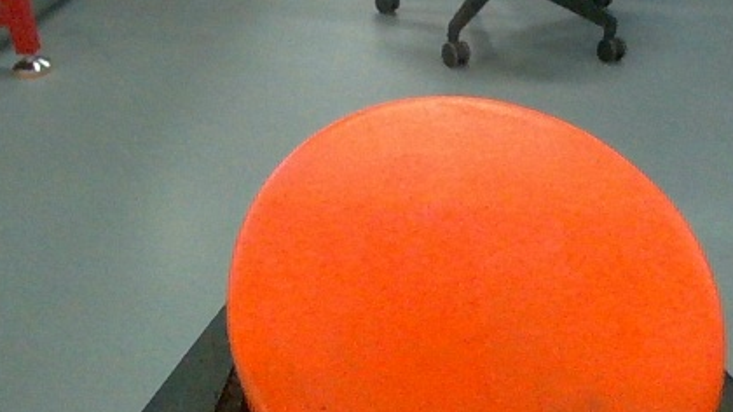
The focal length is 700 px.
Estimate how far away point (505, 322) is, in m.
0.062
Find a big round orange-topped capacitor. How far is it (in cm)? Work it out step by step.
Pixel: (479, 322)
Edges: (229, 326), (725, 326)
Size in the image = 725 - 229 = 496 px
Physical size ~ 4.5 cm
Depth = focal length * physical size / size in the image = 700 * 4.5 / 496 = 6.4 cm
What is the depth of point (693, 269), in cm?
6.5
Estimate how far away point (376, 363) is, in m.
0.061
